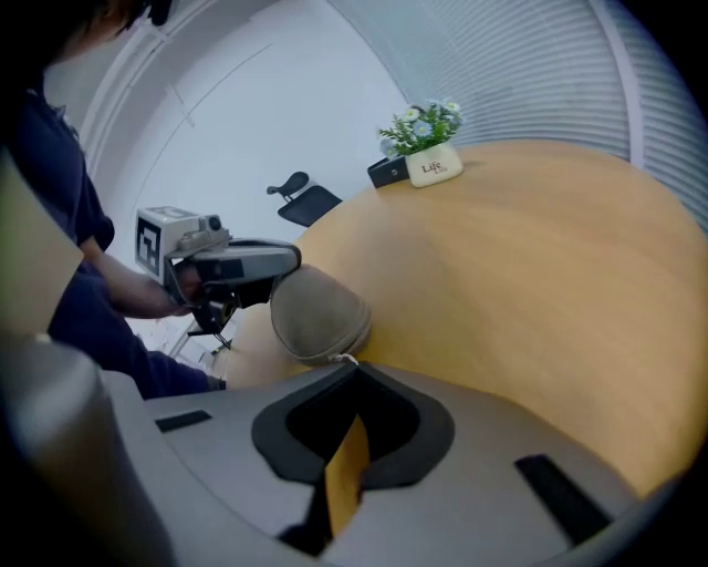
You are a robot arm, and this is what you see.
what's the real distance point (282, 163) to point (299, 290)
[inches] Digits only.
54.5
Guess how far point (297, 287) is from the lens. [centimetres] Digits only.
15.2
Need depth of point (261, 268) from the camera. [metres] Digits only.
0.147
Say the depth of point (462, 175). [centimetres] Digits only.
28.9
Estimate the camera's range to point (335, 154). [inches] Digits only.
42.2
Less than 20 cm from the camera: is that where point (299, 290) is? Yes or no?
Yes.
